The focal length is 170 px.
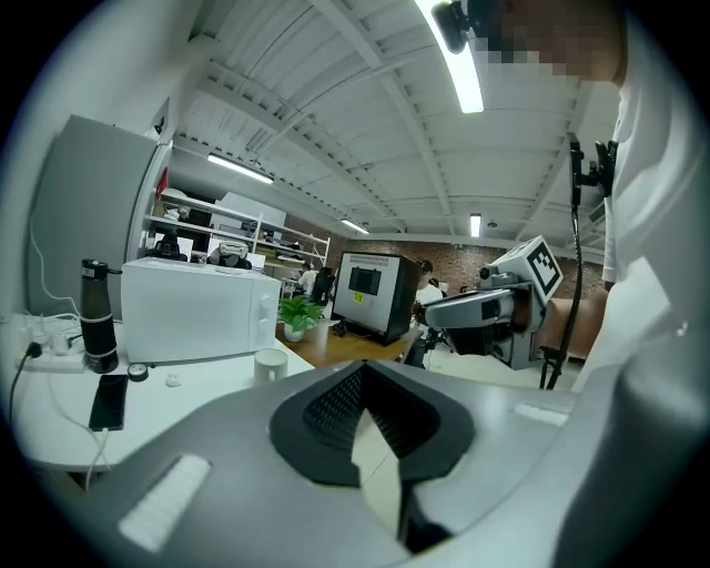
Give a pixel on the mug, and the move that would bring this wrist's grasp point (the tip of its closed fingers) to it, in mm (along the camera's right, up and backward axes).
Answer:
[269,363], offset (-211, -131, -224)

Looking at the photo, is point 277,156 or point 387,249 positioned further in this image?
point 387,249

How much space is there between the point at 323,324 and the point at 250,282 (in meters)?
0.66

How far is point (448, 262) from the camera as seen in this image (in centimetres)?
435.6

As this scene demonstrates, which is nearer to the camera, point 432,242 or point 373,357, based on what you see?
point 373,357

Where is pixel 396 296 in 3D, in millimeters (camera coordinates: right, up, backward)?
(197, -73, -850)

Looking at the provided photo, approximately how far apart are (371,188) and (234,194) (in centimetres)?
344.5

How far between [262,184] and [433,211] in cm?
406.3

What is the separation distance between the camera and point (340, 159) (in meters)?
2.44

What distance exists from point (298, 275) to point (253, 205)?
8.036 ft

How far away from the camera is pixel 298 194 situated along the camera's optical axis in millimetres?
3696

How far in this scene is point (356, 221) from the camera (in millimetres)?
4884

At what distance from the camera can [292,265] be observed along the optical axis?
344.2 centimetres

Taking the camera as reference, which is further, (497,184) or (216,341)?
(497,184)

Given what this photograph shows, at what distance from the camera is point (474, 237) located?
13.091 ft

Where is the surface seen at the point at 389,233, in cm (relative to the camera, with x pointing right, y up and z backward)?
(100.4, 157.2, -518.5)

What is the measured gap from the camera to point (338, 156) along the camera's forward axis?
2383 mm

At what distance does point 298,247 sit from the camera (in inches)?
150.38
